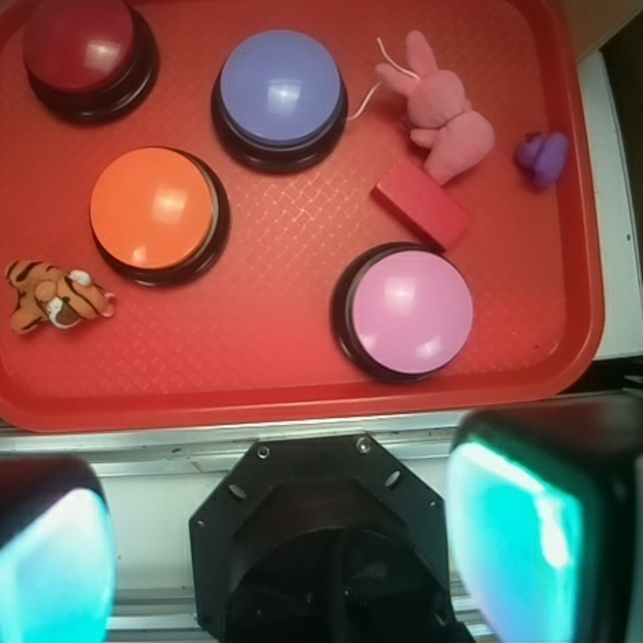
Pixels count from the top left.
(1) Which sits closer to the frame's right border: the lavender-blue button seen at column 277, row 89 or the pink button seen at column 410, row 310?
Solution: The pink button
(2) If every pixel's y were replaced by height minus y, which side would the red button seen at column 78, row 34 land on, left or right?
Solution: Left
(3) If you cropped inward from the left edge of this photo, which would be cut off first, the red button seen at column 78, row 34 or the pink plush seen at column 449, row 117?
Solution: The red button
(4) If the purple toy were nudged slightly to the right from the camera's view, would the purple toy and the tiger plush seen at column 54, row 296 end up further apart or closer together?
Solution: Further apart
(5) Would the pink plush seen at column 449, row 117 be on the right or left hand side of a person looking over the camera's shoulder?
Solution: Right
